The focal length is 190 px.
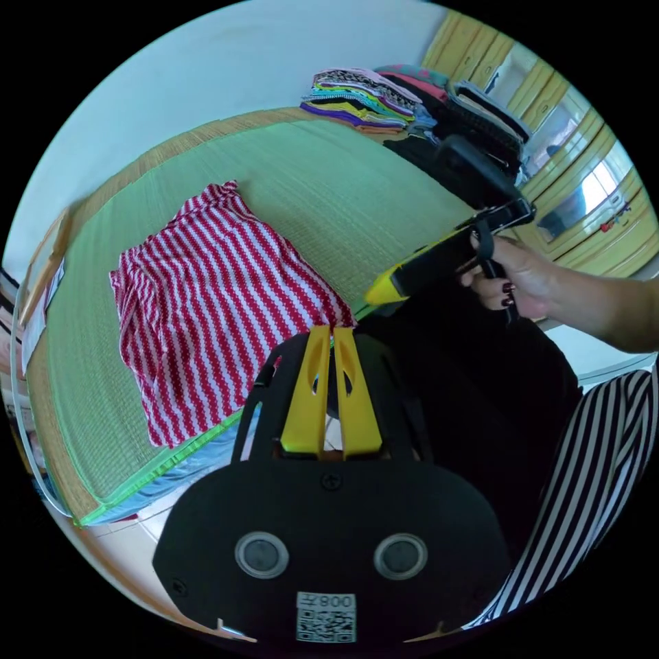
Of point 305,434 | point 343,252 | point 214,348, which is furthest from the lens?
point 343,252

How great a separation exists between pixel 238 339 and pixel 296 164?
17.39 inches

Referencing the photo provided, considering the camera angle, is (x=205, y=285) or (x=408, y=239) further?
(x=408, y=239)

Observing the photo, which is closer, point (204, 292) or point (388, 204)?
point (204, 292)

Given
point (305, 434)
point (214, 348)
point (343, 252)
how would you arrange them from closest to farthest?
1. point (305, 434)
2. point (214, 348)
3. point (343, 252)

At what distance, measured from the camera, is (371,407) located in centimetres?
7.6

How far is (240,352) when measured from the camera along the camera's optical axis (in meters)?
0.22

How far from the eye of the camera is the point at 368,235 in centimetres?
31.8

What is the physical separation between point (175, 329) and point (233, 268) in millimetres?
118

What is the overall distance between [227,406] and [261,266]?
186mm

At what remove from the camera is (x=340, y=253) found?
294 mm

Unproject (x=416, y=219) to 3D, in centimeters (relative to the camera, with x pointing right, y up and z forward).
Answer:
(18.4, 25.9, 36.0)

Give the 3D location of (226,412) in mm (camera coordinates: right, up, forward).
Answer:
(-130, -93, 205)

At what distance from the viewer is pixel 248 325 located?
0.753 feet

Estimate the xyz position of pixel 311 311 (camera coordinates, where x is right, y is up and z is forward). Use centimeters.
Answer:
(-2.6, 2.9, 23.1)

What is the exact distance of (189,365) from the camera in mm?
206

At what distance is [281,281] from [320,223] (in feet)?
0.50

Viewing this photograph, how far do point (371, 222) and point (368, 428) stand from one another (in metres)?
0.37

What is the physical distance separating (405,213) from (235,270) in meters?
0.36

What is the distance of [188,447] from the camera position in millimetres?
183

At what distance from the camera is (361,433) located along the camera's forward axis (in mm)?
67

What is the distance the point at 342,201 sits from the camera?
33.5 cm

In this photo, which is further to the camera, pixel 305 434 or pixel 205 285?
pixel 205 285
